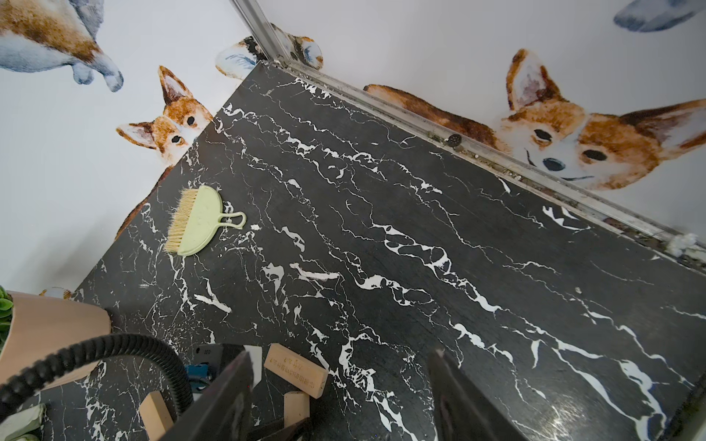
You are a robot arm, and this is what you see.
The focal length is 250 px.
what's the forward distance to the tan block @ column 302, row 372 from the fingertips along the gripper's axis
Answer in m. 0.113
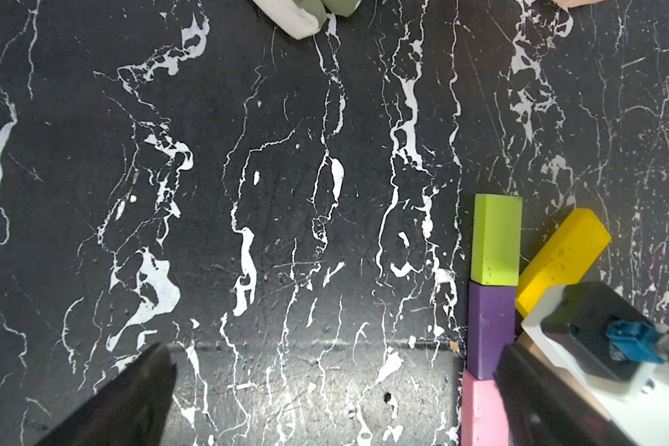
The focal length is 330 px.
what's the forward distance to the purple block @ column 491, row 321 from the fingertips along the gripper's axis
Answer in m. 0.103
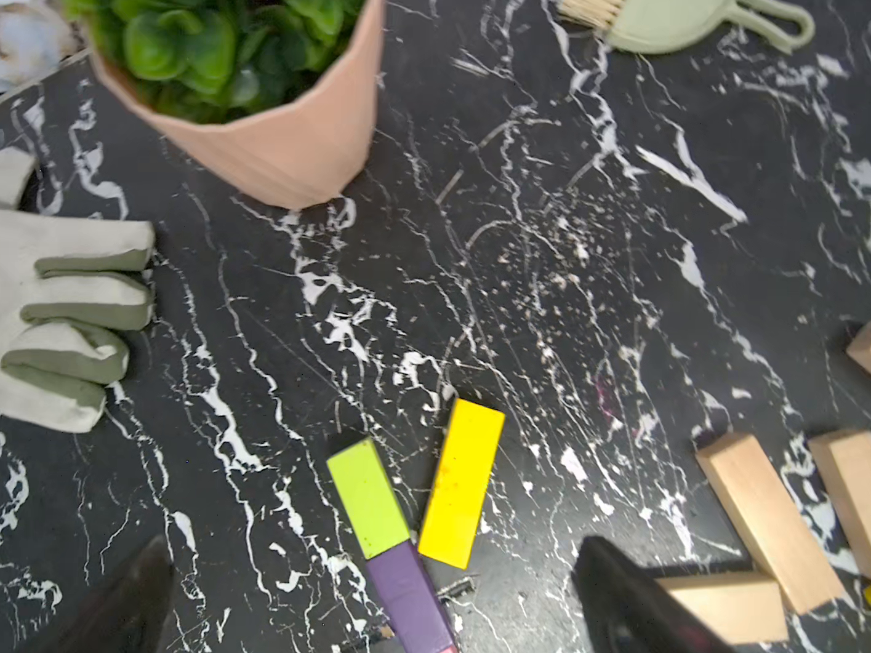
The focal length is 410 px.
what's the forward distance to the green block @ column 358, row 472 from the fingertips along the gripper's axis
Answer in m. 0.129
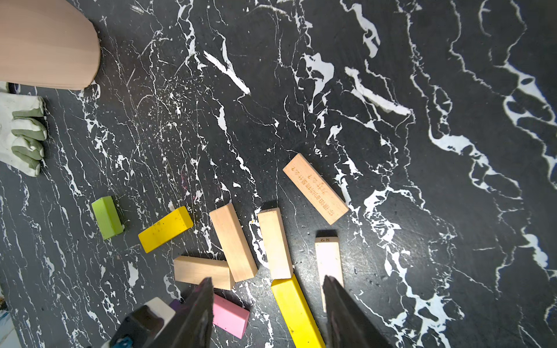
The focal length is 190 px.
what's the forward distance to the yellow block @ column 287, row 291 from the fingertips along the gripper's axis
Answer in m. 0.084
